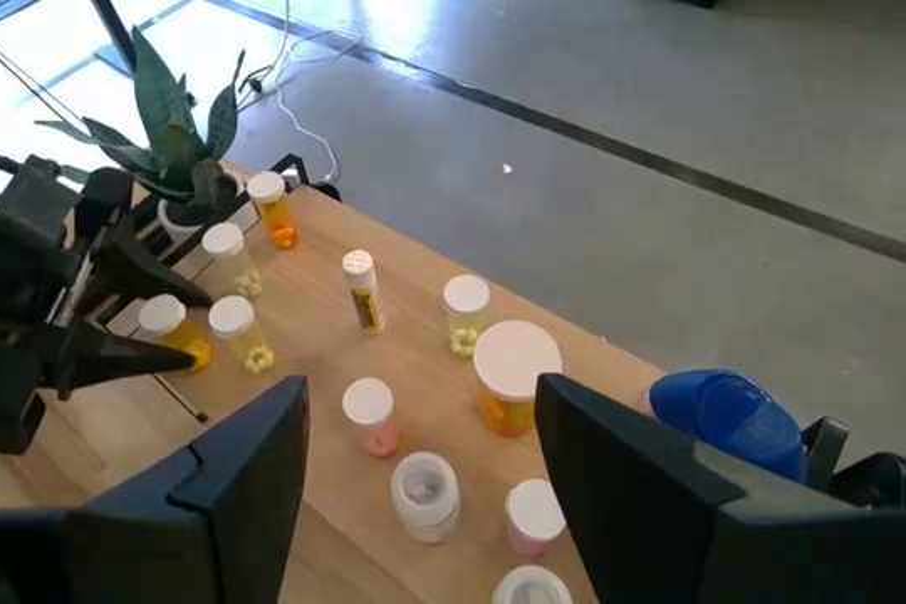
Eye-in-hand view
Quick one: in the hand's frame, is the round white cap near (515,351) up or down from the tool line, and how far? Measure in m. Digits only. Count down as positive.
0.069
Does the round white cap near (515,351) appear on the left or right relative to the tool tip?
right
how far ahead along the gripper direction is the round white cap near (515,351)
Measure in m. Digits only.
0.165
